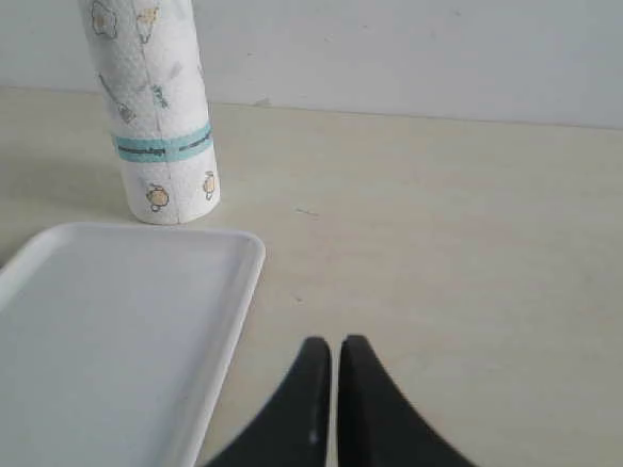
1. As the gripper's camera sees it, which way, up or down, to aim at the roll? Reply in plain English.
Shift up, then it points at the roll.
2. how far forward must the claw go to be level with the tray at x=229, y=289
Reply in plain English.
10 inches more.
3. Should the end effector go left or right so it's aligned with the tray? Reply in plain English.
I'm going with left.
4. I'd like the distance from the camera to the roll. Reply in plain English.
Approximately 16 inches.
5. Could you tell me how far to the left or right the roll is from the fingers? Reply in plain English.
Something like 6 inches left.
